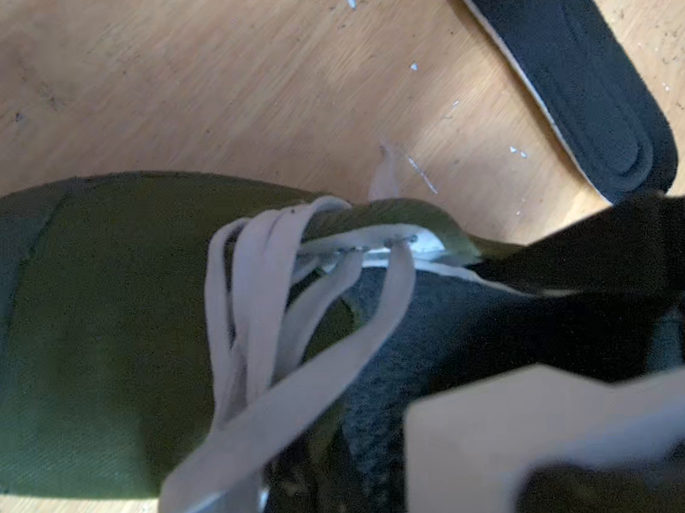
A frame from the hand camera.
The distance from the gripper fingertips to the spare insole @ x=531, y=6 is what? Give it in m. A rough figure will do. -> Roughly 0.24m.
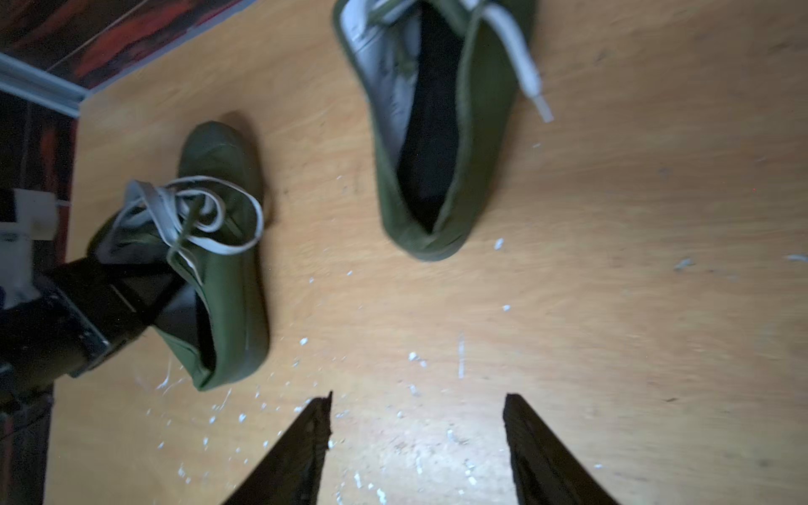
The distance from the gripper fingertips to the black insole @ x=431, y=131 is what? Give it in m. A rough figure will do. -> Roughly 0.19m.
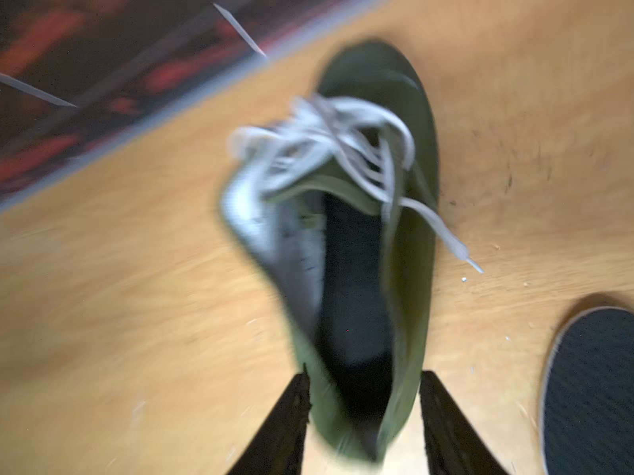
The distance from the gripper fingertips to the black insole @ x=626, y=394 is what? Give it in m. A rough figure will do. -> Roughly 0.16m.
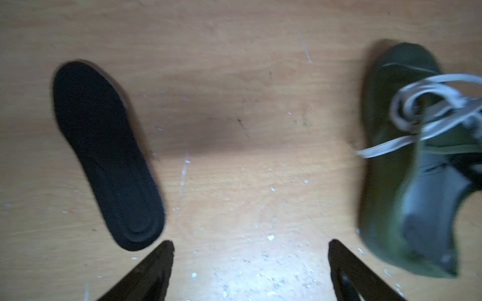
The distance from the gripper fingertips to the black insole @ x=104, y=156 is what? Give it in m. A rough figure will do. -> Roughly 0.21m.
